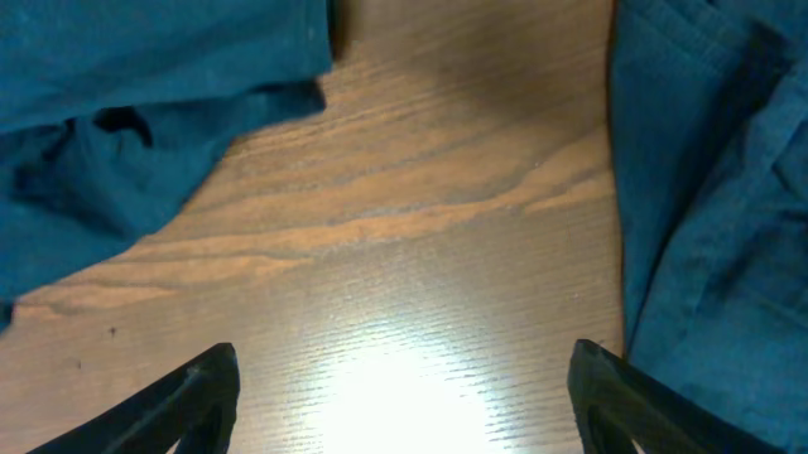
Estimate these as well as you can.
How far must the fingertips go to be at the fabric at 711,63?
243 mm
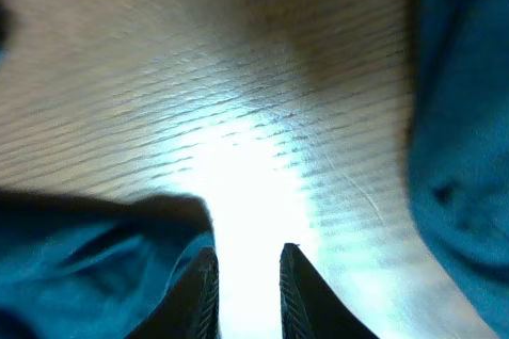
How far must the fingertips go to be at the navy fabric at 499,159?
99 mm
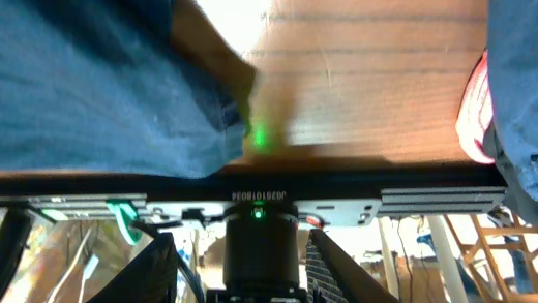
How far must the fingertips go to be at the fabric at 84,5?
123 mm
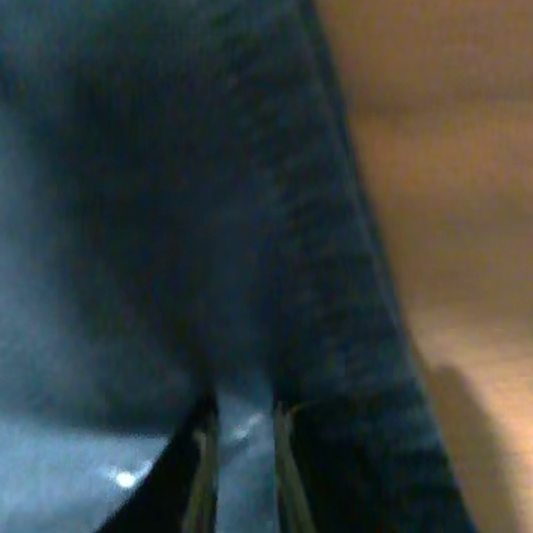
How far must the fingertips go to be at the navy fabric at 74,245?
49 mm
